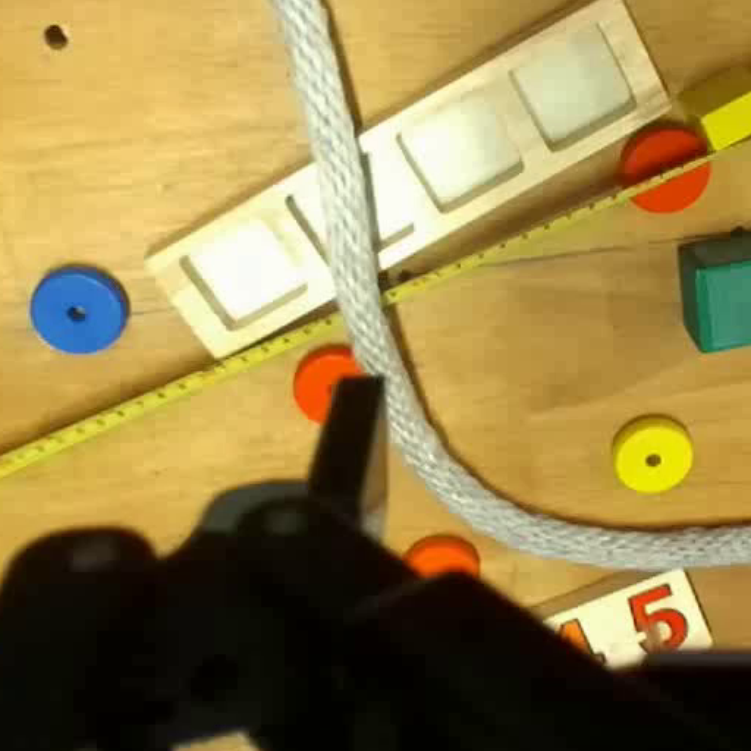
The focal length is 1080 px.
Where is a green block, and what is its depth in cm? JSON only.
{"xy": [729, 264], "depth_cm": 43.4}
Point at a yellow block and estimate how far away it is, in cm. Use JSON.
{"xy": [729, 103], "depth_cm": 40.4}
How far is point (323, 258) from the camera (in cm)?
43.9
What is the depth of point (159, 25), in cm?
40.4
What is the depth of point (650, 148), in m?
0.43
